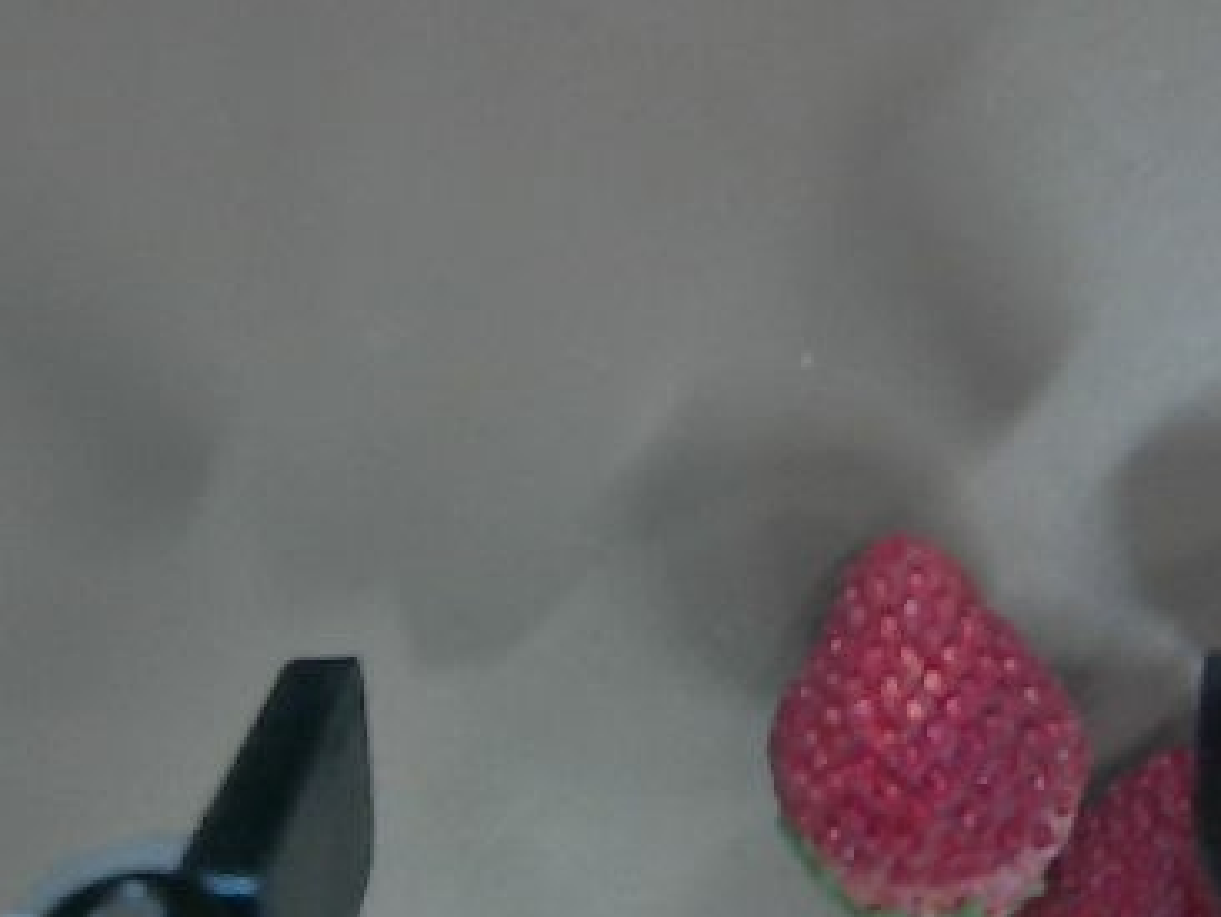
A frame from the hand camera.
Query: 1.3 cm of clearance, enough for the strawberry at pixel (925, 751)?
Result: no
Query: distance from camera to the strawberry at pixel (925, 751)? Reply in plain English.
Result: That's 14.8 cm.
